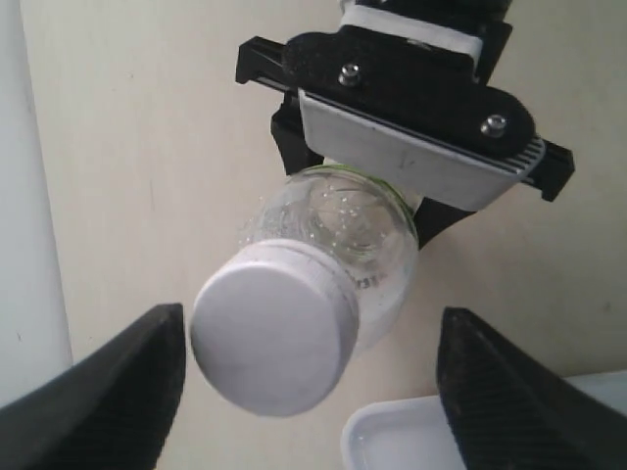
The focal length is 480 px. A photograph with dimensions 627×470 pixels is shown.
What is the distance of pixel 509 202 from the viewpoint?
0.301m

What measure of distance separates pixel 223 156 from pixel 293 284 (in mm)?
315

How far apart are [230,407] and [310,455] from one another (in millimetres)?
76

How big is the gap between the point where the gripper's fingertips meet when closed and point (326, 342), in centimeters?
1.2

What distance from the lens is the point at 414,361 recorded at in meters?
0.322

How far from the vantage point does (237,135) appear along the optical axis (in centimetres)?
40.3

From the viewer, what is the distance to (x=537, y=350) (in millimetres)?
289

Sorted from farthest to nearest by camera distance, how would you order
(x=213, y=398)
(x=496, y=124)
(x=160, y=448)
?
(x=213, y=398)
(x=496, y=124)
(x=160, y=448)

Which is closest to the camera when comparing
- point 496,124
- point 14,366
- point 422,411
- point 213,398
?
point 496,124

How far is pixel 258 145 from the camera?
393 mm

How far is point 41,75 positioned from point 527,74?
49.3 centimetres

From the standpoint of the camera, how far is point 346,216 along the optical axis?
0.164 metres

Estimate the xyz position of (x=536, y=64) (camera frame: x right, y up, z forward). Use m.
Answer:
(0.138, 0.091, 0.298)

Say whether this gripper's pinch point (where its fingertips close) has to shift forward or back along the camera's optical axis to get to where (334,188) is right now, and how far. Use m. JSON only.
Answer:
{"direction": "forward", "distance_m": 0.051}

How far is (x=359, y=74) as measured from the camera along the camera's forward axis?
14.7 cm

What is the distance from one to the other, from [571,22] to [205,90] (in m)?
0.281

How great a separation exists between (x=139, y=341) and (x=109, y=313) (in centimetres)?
40.7

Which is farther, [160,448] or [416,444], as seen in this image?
[416,444]

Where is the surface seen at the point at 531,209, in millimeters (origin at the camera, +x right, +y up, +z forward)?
(134, 2, 295)

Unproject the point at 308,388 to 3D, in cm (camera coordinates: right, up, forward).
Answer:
(-0.1, -4.0, 11.1)

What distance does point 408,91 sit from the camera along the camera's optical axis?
146 mm

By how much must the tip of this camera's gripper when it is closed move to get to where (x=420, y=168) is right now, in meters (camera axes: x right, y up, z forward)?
(0.032, 0.046, 0.029)

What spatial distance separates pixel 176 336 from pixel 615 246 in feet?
0.852

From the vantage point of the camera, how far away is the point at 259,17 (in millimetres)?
399

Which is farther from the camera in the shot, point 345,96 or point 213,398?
point 213,398

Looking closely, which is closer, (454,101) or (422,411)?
(454,101)

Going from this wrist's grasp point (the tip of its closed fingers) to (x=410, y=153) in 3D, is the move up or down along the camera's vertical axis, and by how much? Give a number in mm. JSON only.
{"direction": "up", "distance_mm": 50}
